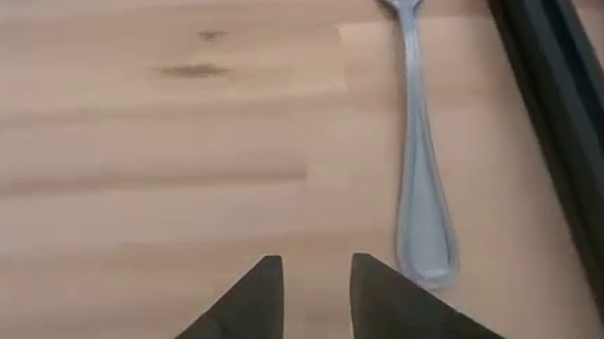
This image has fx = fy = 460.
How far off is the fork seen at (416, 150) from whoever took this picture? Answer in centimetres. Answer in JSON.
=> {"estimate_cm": 18.1}
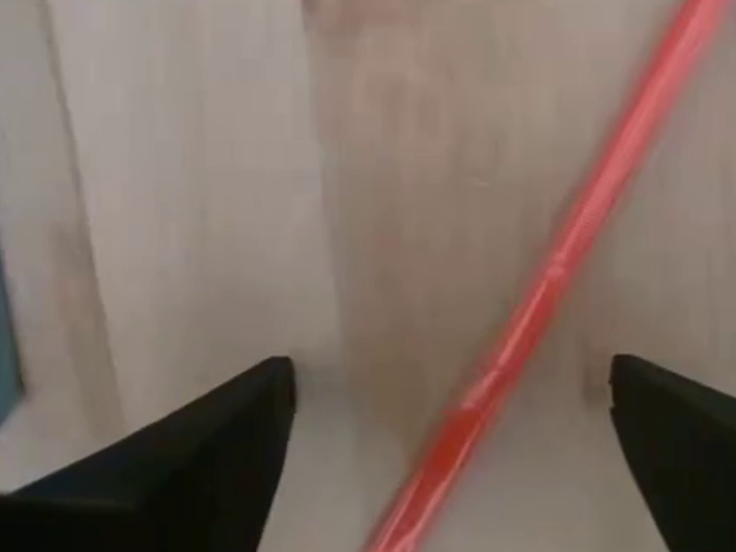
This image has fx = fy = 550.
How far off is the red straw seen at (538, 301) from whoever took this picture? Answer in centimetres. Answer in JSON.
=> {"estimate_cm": 11.3}
